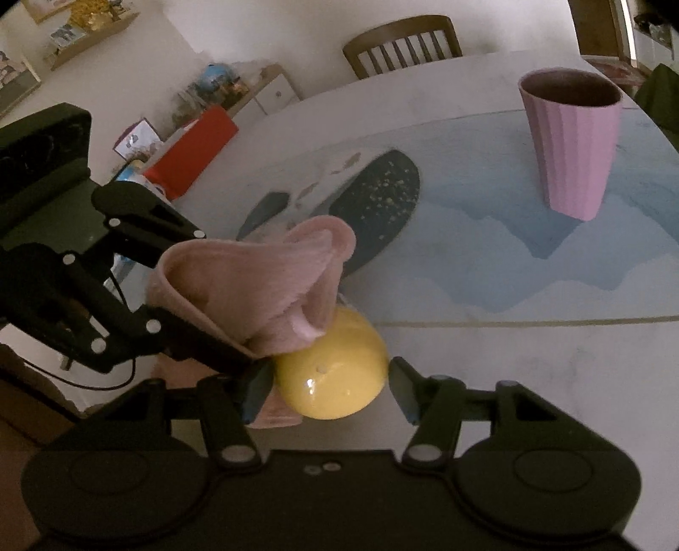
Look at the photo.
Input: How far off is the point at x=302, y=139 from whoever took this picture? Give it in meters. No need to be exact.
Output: 0.52 m
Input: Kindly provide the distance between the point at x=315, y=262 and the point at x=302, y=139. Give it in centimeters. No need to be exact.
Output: 47 cm
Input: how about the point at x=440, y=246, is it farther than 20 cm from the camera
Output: yes
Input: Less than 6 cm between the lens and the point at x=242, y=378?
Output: no
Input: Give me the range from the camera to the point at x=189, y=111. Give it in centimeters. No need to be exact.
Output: 110 cm
